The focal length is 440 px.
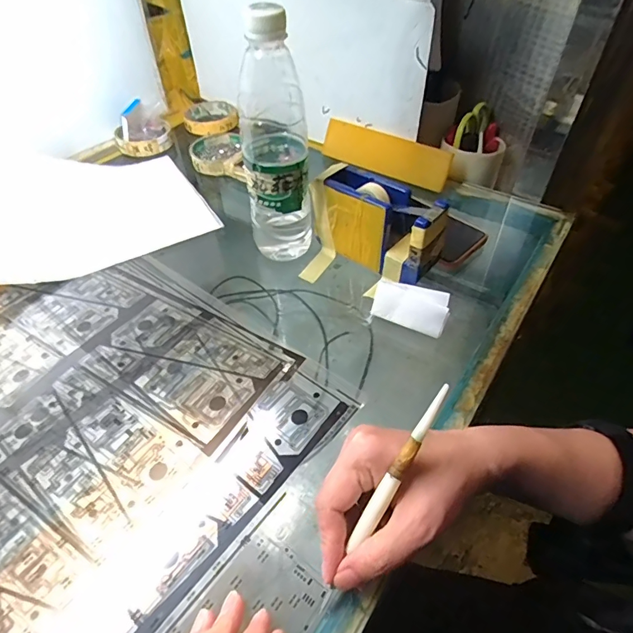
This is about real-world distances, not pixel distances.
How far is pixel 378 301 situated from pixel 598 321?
1.313 meters

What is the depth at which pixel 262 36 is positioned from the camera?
33.6 cm

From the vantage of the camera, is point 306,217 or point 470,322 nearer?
point 306,217

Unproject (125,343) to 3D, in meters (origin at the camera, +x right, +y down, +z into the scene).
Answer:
(-0.177, 0.025, 0.405)

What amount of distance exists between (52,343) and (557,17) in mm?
647

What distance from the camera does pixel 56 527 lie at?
0.294 m

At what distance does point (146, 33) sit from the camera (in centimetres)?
68.6

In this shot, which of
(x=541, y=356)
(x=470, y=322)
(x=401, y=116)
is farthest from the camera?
(x=541, y=356)

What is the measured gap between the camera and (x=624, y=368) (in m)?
1.443

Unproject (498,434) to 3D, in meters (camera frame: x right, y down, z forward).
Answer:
(0.121, 0.079, 0.292)

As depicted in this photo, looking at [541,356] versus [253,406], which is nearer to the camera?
[253,406]

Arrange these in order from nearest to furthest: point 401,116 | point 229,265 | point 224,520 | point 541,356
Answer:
point 224,520 → point 401,116 → point 229,265 → point 541,356

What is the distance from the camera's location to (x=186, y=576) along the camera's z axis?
272mm

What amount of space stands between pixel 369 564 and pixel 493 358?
21.6 cm

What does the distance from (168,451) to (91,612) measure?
0.340 ft

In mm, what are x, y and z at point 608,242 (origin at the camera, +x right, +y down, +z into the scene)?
(802, -203, 1201)

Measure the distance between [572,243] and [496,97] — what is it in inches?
28.47

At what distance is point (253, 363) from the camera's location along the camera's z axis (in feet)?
1.260

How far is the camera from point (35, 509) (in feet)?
0.997

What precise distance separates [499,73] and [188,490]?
635 mm

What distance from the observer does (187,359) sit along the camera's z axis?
389 millimetres

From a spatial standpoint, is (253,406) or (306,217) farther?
(306,217)

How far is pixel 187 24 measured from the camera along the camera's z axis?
0.704 m
